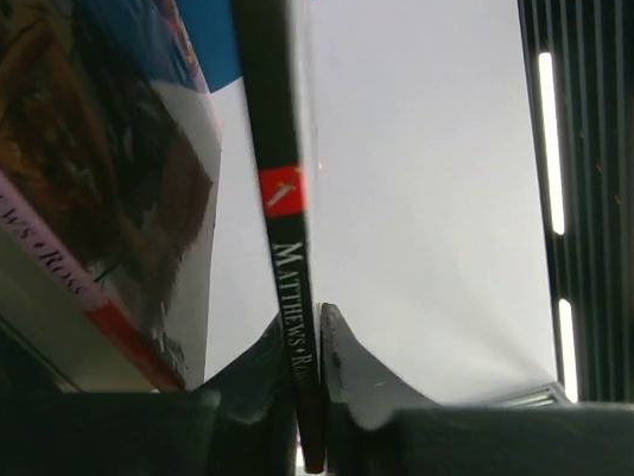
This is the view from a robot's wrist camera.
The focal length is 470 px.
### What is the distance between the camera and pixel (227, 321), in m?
0.996 meters.

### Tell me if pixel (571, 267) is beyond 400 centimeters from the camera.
No.

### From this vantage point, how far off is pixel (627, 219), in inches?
80.3 inches.

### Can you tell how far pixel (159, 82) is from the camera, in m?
0.134 meters.

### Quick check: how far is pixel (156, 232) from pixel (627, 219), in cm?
238.2 centimeters.

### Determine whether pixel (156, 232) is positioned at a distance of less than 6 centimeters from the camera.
No.

